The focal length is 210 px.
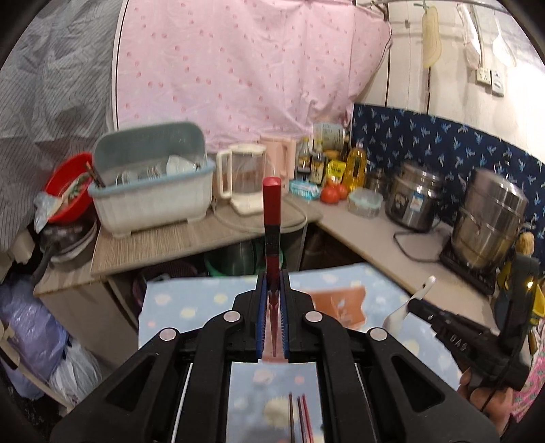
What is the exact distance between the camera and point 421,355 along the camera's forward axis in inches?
12.65

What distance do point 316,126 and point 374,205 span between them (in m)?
0.614

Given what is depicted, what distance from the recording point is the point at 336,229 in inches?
29.49

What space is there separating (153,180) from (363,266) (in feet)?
2.239

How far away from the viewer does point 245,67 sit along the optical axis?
2.330 feet

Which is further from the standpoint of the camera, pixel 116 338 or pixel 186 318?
pixel 116 338

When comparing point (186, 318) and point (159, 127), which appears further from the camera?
point (159, 127)

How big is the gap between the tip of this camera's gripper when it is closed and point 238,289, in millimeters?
416

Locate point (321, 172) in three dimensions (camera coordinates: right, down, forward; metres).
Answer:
(0.261, -0.261, 1.083)

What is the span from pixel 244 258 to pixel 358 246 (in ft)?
1.486

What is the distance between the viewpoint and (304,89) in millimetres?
949

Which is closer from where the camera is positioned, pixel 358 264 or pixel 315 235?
pixel 358 264

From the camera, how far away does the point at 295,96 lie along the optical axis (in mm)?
931

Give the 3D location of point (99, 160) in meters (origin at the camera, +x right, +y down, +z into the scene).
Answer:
(-0.567, -0.199, 0.488)

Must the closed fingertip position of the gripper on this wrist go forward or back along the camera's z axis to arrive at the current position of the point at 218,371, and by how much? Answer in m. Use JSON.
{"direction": "back", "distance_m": 0.085}

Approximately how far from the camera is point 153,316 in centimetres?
39.4

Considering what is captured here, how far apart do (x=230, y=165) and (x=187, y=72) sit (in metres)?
0.427

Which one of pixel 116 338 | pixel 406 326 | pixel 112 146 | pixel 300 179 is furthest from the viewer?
pixel 300 179

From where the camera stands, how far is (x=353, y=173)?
0.967 meters

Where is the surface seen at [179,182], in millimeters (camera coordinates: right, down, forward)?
(-266, -110, 550)

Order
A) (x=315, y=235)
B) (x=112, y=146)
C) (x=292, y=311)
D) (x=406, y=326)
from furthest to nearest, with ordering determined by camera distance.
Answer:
(x=315, y=235) > (x=112, y=146) > (x=406, y=326) > (x=292, y=311)

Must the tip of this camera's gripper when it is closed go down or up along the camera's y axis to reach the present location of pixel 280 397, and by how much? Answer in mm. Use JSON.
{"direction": "down", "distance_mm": 280}

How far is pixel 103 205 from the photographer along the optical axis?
45.0 cm

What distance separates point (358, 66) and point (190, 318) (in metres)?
1.425

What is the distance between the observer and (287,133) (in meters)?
1.021

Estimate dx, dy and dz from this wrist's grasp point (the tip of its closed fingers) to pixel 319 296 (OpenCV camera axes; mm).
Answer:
(82, 98, 217)

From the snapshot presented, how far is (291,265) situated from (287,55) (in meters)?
1.033
